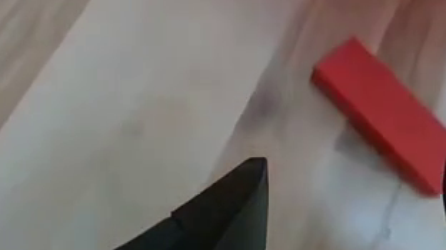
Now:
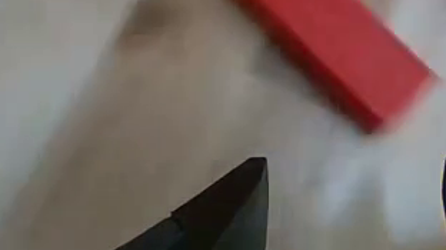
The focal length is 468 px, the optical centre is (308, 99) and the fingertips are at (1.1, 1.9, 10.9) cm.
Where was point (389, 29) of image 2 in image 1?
[435, 116]
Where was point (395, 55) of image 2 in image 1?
[439, 135]
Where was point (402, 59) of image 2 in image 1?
[444, 138]
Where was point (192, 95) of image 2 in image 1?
[293, 167]
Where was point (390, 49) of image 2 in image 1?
[436, 130]
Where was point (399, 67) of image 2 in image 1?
[442, 144]
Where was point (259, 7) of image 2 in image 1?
[345, 105]
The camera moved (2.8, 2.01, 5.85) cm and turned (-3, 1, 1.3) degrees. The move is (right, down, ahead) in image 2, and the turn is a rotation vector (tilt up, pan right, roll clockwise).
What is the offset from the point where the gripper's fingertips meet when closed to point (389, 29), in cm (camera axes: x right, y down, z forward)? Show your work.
Same point in image 1: (435, 116)
Lens distortion: small
Corrected for the turn = (435, 116) rotated by (3, -1, -1.3) degrees = (426, 89)
Disparity in y = 89 − 29 = 60 px
Pixels from centre = 89 − 99 = -10 px
Depth = (focal length × move down − pixels from centre × move ahead) ÷ disparity = (468 × 2.01 − (-10) × 5.85) ÷ 60 = (940.68 − (-58.5)) ÷ 60 = 999.18 ÷ 60 = 16.7 cm
Right of the camera = (x − centre x) × depth ÷ focal length = (389 − 308) × 16.7 ÷ 468 = 2.9 cm
Down from the camera = (y − centre y) × depth ÷ focal length = (29 − 99) × 16.7 ÷ 468 = -2.5 cm
Offset = (right, down, depth) − fingertips = (2.9, -2.5, 16.7) − (1.1, 1.9, 10.9) = (1.8, -4.4, 5.8) cm
Between the fingers? no
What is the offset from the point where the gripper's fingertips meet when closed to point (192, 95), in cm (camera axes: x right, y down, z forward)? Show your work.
Same point in image 1: (293, 167)
Lens distortion: small
Corrected for the turn = (293, 167) rotated by (3, -1, -1.3) degrees = (286, 143)
Disparity in x = 286 − 192 = 94 px
Pixels from centre = 286 − 308 = -22 px
Depth = (focal length × move right − pixels from centre × move ahead) ÷ disparity = (468 × 2.8 − (-22) × 5.85) ÷ 94 = (1310.4 − (-128.7)) ÷ 94 = 1439.1 ÷ 94 = 15.3 cm
Right of the camera = (x − centre x) × depth ÷ focal length = (192 − 308) × 15.3 ÷ 468 = -3.8 cm
Down from the camera = (y − centre y) × depth ÷ focal length = (95 − 99) × 15.3 ÷ 468 = -0.1 cm
Offset = (right, down, depth) − fingertips = (-3.8, -0.1, 15.3) − (1.1, 1.9, 10.9) = (-4.9, -2.0, 4.4) cm
Between the fingers? no
